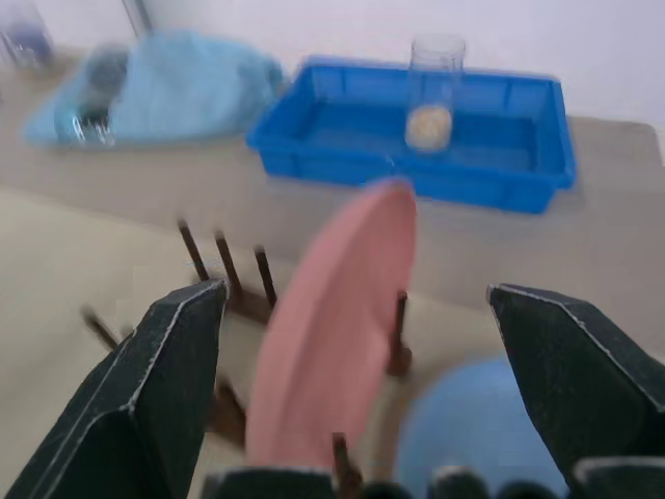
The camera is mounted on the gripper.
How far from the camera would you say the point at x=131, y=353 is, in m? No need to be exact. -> Depth: 0.06 m.
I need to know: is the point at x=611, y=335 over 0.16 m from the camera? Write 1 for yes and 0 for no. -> 0
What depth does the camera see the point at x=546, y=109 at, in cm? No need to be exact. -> Close to 51 cm.
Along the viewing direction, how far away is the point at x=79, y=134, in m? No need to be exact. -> 0.57 m or so.
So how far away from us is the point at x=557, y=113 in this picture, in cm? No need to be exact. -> That's 47 cm.
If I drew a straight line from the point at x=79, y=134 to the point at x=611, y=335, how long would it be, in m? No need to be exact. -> Looks like 0.66 m.
